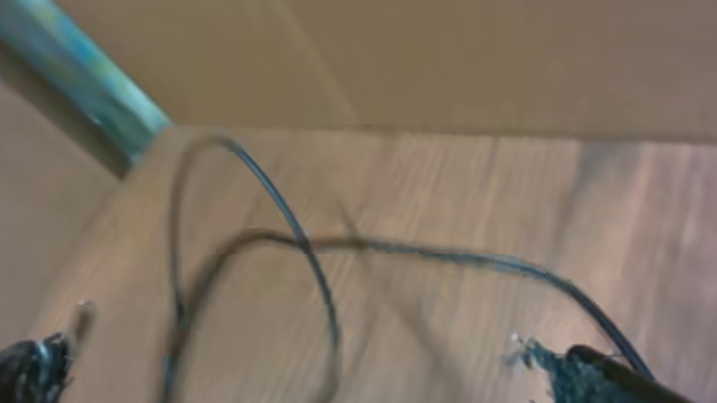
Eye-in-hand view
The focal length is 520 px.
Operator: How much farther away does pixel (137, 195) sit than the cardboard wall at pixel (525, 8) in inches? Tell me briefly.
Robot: Estimated 7.9in.
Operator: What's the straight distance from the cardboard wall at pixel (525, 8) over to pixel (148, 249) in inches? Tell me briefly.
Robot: roughly 12.3in
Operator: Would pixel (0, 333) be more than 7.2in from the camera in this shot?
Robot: Yep.
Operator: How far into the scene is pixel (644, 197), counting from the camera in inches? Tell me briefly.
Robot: Roughly 10.5in.
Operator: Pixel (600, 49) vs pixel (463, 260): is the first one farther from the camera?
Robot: Nope.
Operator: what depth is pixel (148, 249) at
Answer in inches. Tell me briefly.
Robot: Estimated at 15.4in.
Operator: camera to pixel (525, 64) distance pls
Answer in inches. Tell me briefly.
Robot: Approximately 10.5in.
